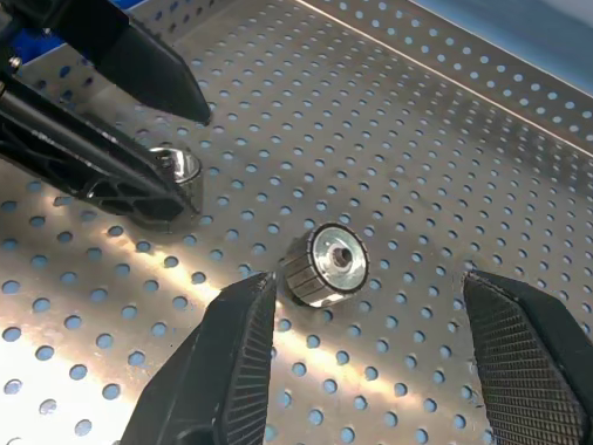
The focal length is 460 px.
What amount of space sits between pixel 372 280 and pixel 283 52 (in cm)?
21.1

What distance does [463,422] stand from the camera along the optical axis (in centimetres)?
22.6

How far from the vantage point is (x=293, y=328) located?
0.755ft

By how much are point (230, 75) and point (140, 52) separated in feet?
0.437

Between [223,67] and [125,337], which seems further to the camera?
[223,67]

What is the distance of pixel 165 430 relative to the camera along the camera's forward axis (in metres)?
0.061

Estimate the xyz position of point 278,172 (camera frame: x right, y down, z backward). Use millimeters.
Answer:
(-11, -31, -293)

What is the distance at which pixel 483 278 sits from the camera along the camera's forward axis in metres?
0.095

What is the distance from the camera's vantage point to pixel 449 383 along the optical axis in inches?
9.24

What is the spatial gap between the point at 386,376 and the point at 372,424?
2.5 cm

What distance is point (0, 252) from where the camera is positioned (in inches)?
8.45

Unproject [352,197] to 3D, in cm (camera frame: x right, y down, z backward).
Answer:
(3.6, -1.6, -30.0)

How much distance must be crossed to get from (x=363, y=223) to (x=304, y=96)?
118mm

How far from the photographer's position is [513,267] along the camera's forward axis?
30.3cm

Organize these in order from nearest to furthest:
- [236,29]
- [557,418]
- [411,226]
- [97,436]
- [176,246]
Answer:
[557,418], [97,436], [176,246], [411,226], [236,29]

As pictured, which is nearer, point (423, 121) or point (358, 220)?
point (358, 220)

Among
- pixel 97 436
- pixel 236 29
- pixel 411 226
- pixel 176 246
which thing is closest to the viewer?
pixel 97 436

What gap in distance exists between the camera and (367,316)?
24.6 centimetres

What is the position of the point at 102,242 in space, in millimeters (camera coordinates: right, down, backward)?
(-94, 10, -229)

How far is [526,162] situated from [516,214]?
0.227 ft

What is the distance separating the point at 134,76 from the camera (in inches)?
8.72

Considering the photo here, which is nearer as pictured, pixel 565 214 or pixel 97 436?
pixel 97 436

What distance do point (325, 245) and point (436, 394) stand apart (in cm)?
9.5
